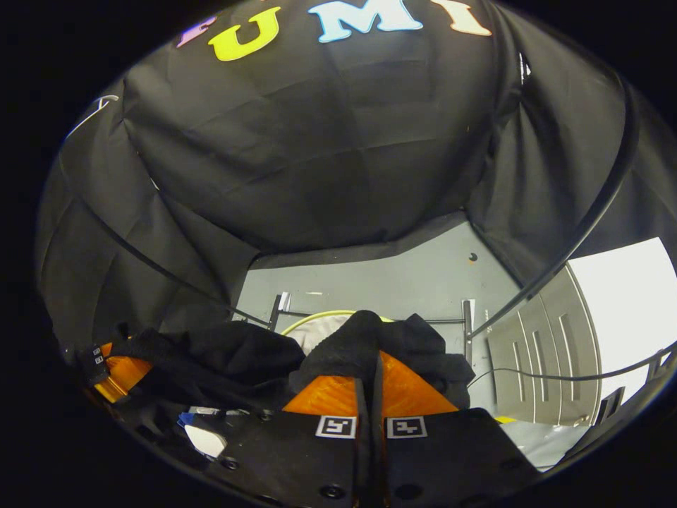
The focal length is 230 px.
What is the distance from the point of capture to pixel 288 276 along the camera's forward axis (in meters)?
1.151

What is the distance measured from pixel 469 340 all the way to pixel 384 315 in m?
0.356

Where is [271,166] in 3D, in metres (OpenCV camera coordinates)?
(-0.269, -0.381, 0.788)

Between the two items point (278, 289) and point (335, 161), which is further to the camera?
point (278, 289)

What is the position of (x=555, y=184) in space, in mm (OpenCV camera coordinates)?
(762, -301, 490)

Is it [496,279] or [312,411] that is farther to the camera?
[496,279]

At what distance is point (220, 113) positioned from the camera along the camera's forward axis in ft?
1.913

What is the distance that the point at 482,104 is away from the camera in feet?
1.643

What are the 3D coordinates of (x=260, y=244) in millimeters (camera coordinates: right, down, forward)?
(-395, -55, 1094)

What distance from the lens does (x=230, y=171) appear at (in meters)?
0.782

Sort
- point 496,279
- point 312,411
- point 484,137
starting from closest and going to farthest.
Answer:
point 312,411
point 484,137
point 496,279

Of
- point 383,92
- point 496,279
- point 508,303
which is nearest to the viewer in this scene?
point 508,303

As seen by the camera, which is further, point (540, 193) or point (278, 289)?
point (278, 289)

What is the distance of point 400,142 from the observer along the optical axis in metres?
0.696

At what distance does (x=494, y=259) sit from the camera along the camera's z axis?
857mm

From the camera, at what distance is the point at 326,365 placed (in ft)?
0.375

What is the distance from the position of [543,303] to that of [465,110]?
2.399ft

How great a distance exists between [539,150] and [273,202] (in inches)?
43.78

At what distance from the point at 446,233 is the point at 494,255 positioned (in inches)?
10.80

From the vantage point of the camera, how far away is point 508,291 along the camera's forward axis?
0.744m

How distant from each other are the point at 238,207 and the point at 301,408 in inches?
38.91

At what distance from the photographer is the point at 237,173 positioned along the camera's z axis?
79.8 cm

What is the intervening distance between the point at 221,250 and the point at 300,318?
0.546 metres
